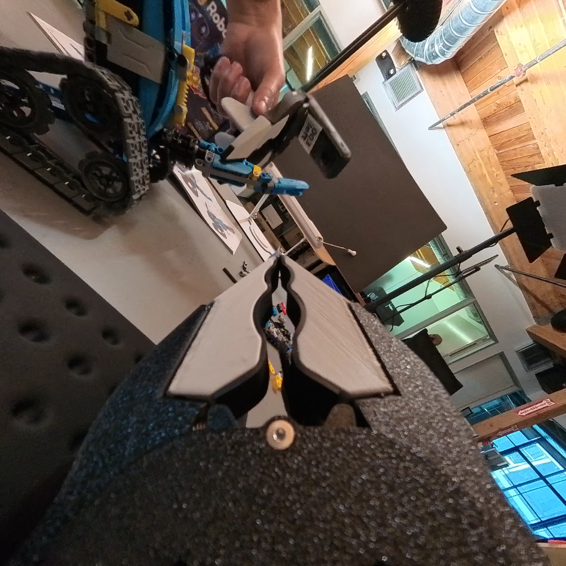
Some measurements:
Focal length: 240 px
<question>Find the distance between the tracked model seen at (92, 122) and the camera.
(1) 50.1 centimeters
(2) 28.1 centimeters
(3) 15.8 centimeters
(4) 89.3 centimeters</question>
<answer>(3) 15.8 centimeters</answer>
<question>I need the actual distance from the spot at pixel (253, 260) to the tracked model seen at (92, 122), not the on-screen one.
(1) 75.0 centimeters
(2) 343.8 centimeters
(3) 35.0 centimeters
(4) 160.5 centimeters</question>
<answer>(3) 35.0 centimeters</answer>
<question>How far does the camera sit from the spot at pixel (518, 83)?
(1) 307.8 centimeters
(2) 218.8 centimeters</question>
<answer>(2) 218.8 centimeters</answer>
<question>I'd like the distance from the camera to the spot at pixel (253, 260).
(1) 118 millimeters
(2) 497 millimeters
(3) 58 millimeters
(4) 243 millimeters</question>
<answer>(2) 497 millimeters</answer>
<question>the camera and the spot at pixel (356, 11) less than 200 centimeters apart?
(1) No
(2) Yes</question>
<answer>(1) No</answer>
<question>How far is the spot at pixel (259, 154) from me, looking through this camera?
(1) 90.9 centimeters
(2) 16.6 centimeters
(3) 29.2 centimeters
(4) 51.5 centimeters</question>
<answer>(3) 29.2 centimeters</answer>
